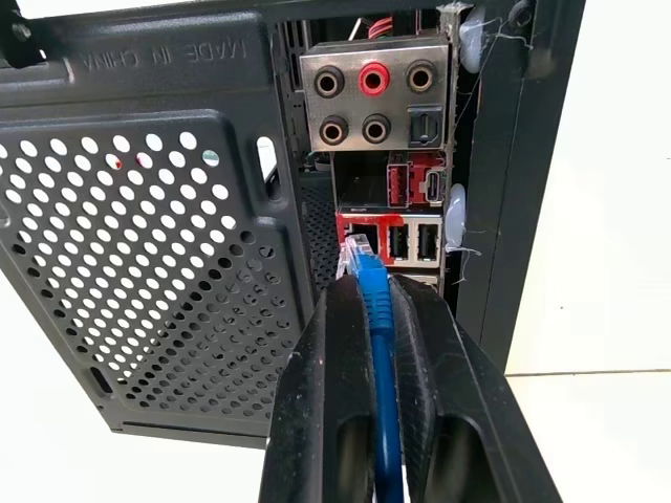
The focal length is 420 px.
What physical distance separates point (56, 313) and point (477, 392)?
17.1 centimetres

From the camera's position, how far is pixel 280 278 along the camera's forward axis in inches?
5.48

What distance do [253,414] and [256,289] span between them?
7.1cm

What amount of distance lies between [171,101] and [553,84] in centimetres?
9.7

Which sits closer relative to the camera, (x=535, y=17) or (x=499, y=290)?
(x=535, y=17)

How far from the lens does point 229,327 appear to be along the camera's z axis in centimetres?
15.6

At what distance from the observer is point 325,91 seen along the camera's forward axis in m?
0.106

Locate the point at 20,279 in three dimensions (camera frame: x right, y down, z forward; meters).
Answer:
(-0.119, 0.011, 0.157)

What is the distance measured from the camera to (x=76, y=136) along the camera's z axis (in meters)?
0.119

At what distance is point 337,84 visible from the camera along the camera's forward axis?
104 millimetres

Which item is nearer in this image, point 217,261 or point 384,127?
point 384,127

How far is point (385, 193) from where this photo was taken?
0.428ft

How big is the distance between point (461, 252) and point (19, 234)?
15.2 cm

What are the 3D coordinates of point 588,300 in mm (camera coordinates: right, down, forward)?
(150, 29, 238)

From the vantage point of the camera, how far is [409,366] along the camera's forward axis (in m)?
0.070

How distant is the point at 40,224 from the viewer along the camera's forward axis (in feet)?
0.460

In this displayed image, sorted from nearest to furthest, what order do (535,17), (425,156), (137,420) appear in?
(535,17), (425,156), (137,420)

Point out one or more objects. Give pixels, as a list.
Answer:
- blue ethernet cable [379, 313]
